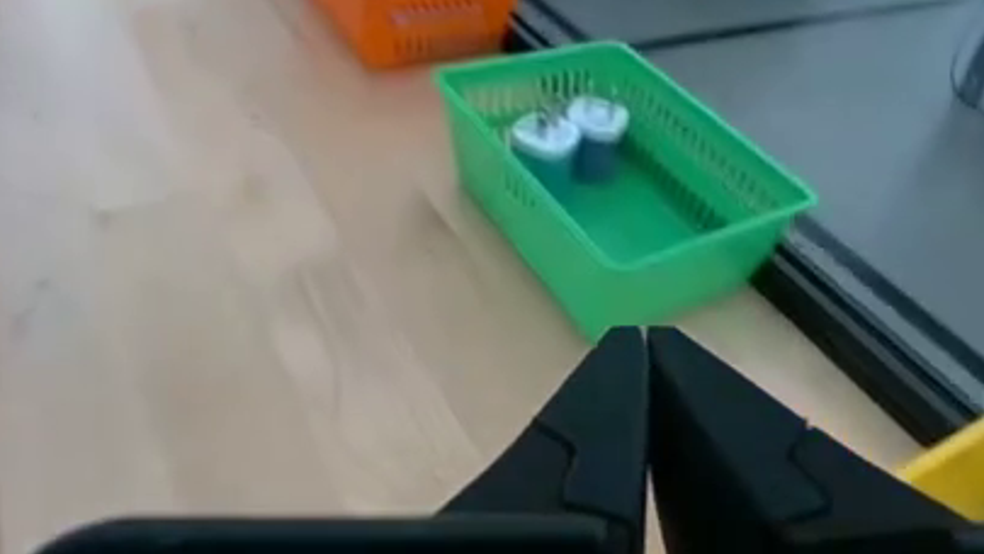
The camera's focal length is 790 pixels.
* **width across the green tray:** 16.3 centimetres
